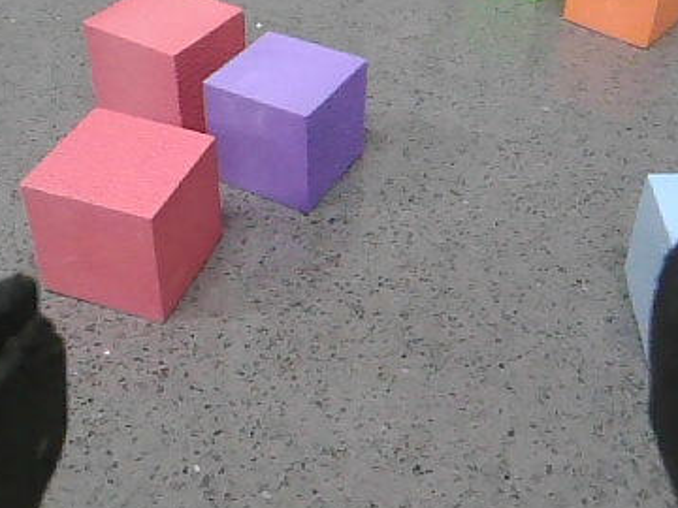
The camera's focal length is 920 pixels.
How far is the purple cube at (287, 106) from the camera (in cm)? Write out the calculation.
Actual size ≈ 8.2 cm
Opposite edges: (261, 195), (307, 42)
Size in pixels = sqrt((307 - 261)^2 + (195 - 42)^2) = 160 px
Depth = focal length * actual size / size in pixels = 920 * 8.2 / 160 = 47.1 cm
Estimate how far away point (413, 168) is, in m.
0.49
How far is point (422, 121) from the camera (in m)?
0.53
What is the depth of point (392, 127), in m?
0.53
